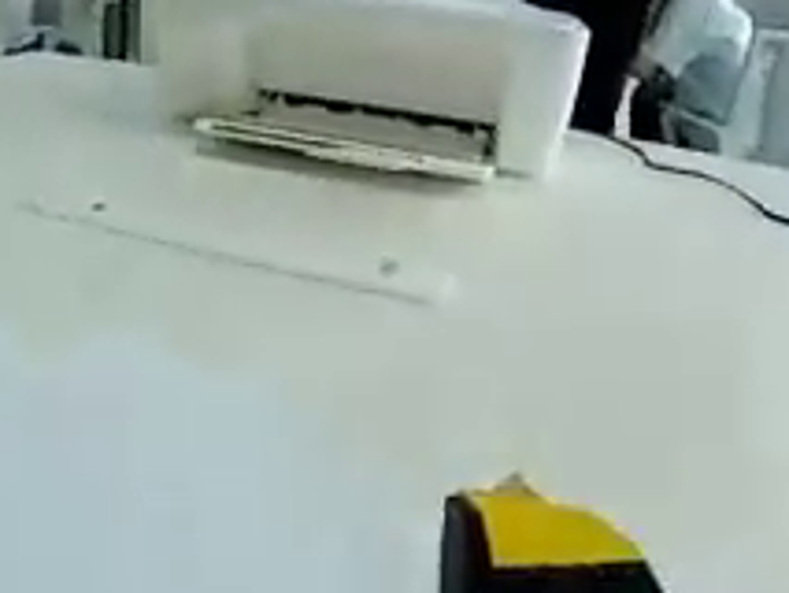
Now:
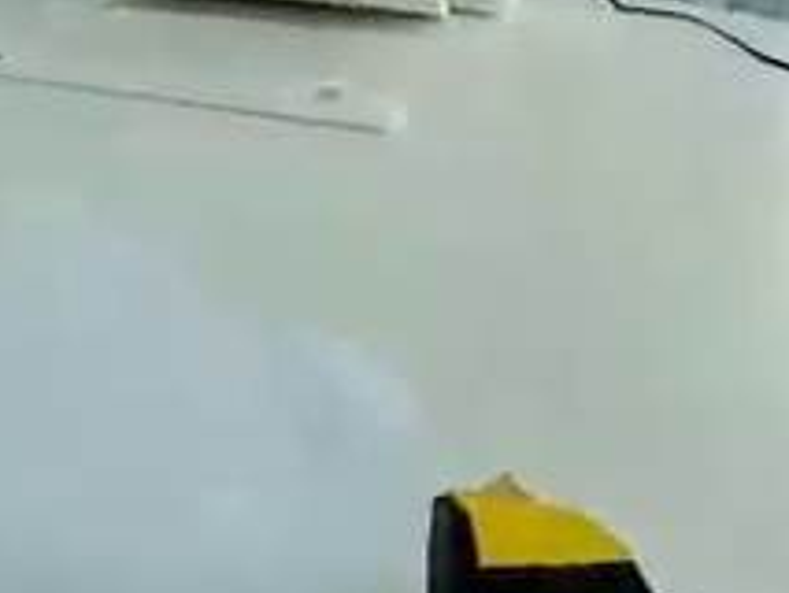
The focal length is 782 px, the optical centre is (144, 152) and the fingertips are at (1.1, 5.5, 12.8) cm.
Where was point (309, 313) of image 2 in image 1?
[367, 466]
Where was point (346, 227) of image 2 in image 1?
[398, 394]
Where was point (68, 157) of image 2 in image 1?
[165, 318]
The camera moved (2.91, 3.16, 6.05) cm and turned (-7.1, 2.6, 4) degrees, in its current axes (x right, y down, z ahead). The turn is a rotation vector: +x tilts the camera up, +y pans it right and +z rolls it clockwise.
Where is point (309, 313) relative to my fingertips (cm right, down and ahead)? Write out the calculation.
Match in image 1: (367, 466)
Lens distortion: too large to triangulate
Estimated depth: about 21.1 cm
Right of the camera: about 4.6 cm
Down from the camera: about 4.5 cm
Offset = (right, down, depth) - fingertips = (4.6, 4.5, 21.1) - (1.1, 5.5, 12.8) = (3.5, -1.0, 8.3) cm
Is that point where the fingertips would close? no
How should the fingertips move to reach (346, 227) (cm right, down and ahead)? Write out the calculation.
Match in image 1: (398, 394)
Lens distortion: too large to triangulate
Estimated depth: about 25.8 cm
Right of the camera: about 6.9 cm
Down from the camera: about 2.5 cm
Offset = (right, down, depth) - fingertips = (6.9, 2.5, 25.8) - (1.1, 5.5, 12.8) = (5.8, -3.0, 13.0) cm
Is that point where the fingertips would close? no
